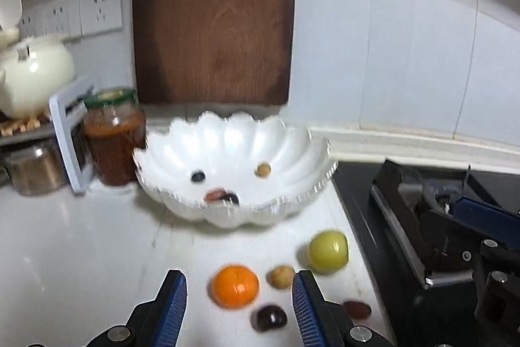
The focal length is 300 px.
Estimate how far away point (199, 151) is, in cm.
50.8
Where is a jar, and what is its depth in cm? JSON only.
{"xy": [114, 124], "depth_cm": 40.0}
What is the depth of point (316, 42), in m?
0.463
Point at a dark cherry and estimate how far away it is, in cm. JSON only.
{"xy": [270, 317], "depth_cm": 25.3}
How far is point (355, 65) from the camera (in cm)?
48.3
